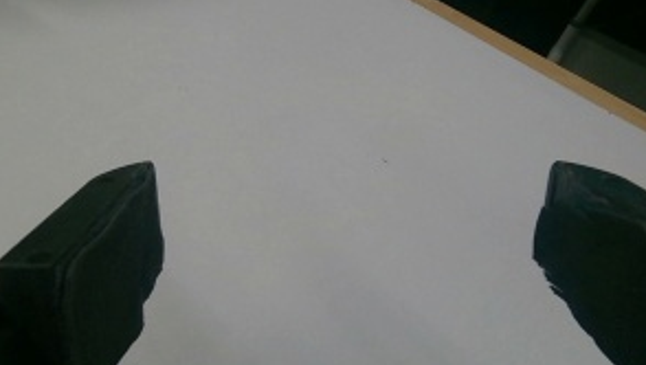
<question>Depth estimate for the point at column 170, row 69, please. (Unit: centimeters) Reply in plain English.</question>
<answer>Relative to the camera, the point at column 170, row 69 sits at a depth of 27.5cm.</answer>
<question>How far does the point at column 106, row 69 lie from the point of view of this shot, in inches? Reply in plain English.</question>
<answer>In camera coordinates, the point at column 106, row 69 has a depth of 10.2in.</answer>
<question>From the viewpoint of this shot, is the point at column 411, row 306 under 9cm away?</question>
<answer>Nope.</answer>
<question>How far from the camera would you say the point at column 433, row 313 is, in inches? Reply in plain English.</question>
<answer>The point at column 433, row 313 lies at roughly 8.1in from the camera.</answer>
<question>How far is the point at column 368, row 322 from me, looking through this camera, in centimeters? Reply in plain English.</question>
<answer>Measured from the camera, the point at column 368, row 322 is 19.3cm away.</answer>
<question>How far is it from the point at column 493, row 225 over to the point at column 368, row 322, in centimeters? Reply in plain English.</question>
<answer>The distance separating the point at column 493, row 225 and the point at column 368, row 322 is roughly 10.0cm.</answer>
